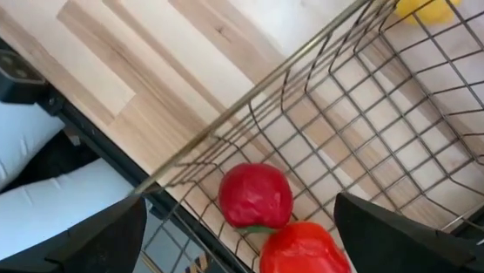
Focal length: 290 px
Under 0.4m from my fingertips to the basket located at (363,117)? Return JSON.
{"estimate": true}
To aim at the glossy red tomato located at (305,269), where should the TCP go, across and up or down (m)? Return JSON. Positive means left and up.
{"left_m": -0.063, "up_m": -0.112}
